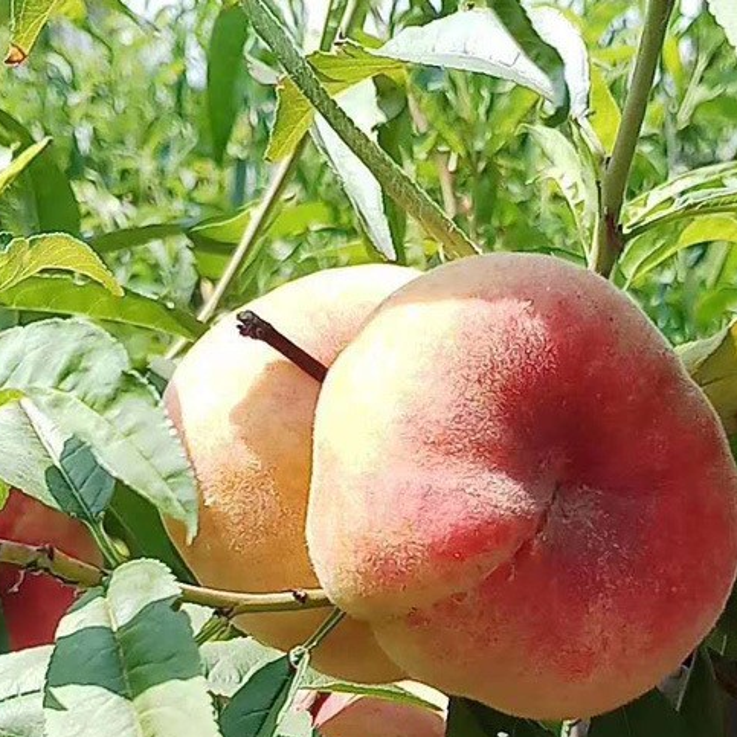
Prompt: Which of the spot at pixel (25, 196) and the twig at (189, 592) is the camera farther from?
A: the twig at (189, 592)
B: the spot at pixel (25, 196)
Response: B

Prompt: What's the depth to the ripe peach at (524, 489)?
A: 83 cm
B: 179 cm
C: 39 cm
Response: C

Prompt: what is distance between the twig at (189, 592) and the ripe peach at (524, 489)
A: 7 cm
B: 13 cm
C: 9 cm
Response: A

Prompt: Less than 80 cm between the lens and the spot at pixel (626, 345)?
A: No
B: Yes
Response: B

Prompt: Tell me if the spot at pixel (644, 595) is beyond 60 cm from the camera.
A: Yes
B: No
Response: B

